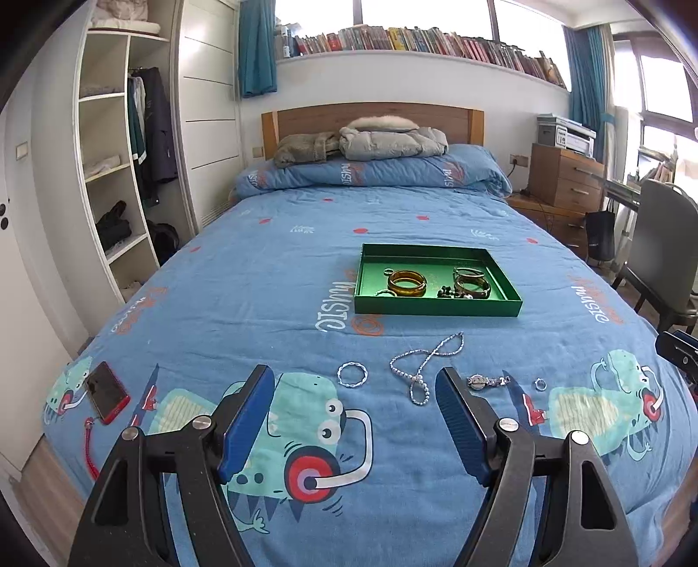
Operator: In this picture, how far from the camera is the glossy green tray at 436,305?
Robot: about 42.9 centimetres
Operator: In this picture, how far from the camera is the blue bedspread at 262,271?
Robot: about 60.0 centimetres
Operator: In this picture, how far from the camera is the spot at 296,445?
Robot: about 27.3 centimetres
Operator: In this picture, how far from the camera is the spot at 465,498?
Robot: about 20.3 centimetres
Operator: In this picture, how far from the camera is the spot at 378,417?
Robot: about 29.9 centimetres
Operator: In this picture, how far from the camera is the spot at 229,172?
Robot: about 161.8 centimetres
Operator: What is the depth value of the spot at 393,199?
Robot: about 109.1 centimetres
